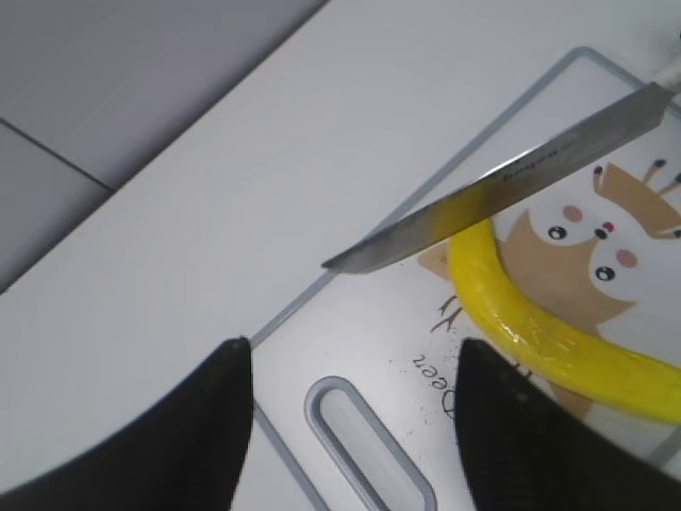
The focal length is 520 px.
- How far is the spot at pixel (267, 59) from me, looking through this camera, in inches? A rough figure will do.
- Approx. 19 inches
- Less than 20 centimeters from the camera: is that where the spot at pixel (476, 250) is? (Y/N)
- N
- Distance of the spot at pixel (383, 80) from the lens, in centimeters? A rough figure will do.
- Approx. 44 centimeters
